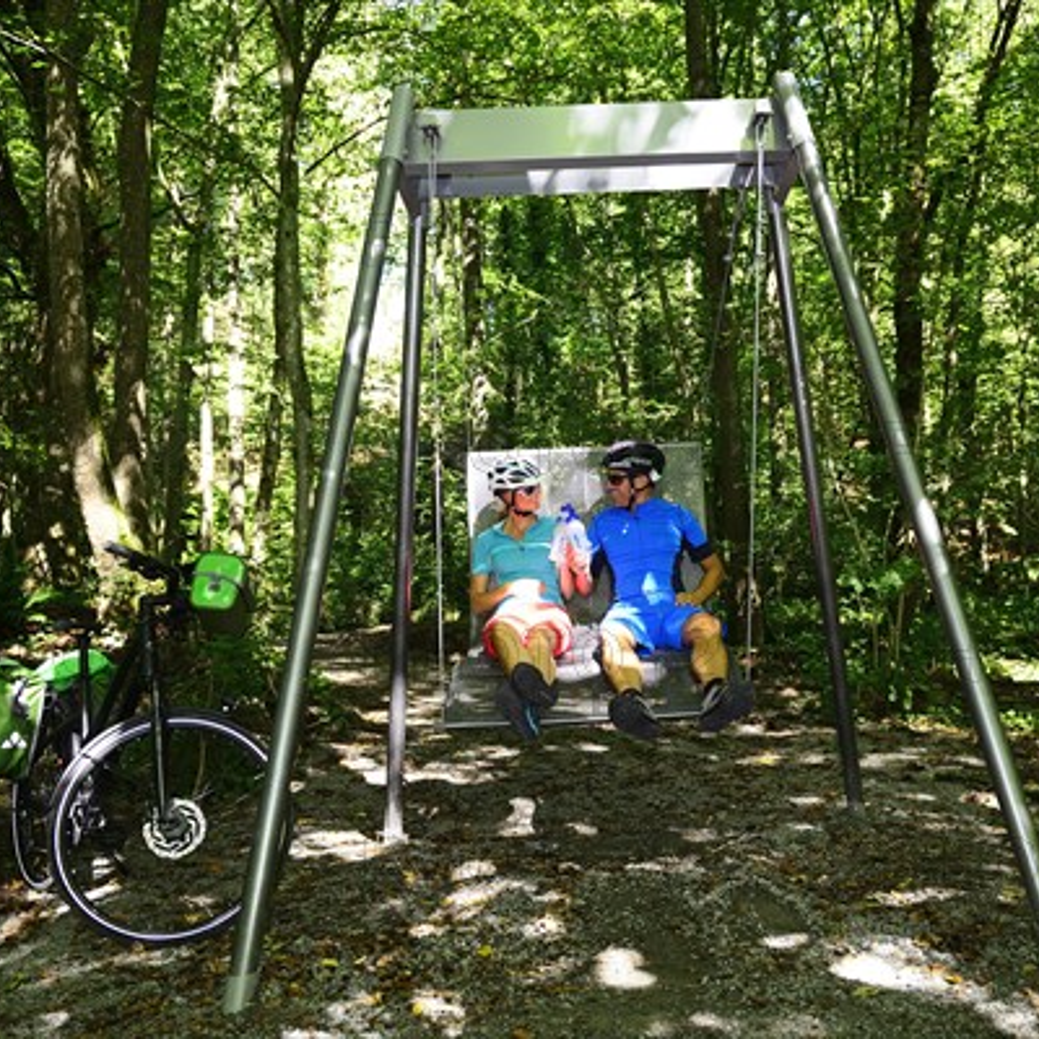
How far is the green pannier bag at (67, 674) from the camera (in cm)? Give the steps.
Endpoints: (36, 668), (110, 678)
True span ≈ 25.9 cm
Apparent span = √((110 − 36)² + (678 − 668)²) = 75 px
Focal length ≈ 990 px
Distance from the camera = focal length × true span / apparent span = 990 × 25.9 / 75 = 341.9 cm
